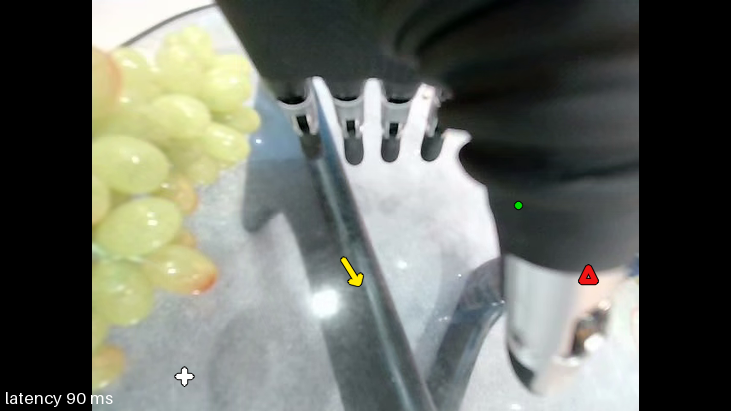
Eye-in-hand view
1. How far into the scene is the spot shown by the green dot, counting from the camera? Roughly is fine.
69 millimeters
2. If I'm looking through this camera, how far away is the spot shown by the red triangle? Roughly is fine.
65 millimeters
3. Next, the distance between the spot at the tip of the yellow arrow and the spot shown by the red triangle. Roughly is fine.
124 millimeters
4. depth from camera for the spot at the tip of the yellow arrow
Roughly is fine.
169 millimeters
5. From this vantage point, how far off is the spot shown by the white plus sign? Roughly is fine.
143 millimeters
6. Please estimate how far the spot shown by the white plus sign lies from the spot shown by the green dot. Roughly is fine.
181 millimeters
